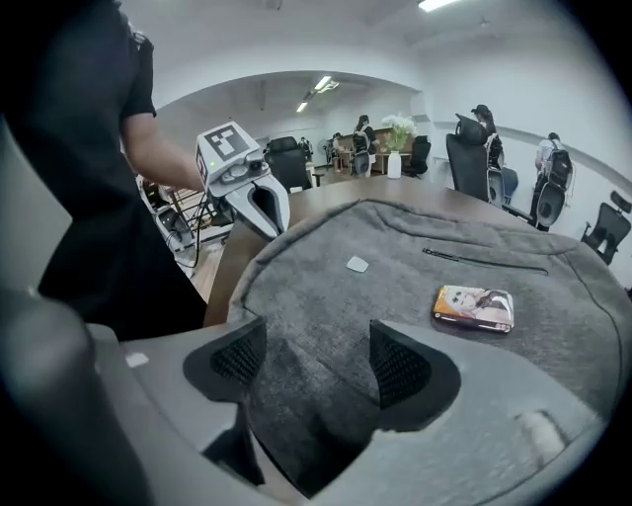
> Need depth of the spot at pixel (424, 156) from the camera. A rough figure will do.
2.4 metres.
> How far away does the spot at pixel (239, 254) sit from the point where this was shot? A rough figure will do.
0.3 metres.
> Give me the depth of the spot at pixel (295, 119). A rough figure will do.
4.5 metres.
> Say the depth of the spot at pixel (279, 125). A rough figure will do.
4.6 metres.
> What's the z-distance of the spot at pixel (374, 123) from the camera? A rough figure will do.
3.3 metres.
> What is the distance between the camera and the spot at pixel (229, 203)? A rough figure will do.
0.2 metres.
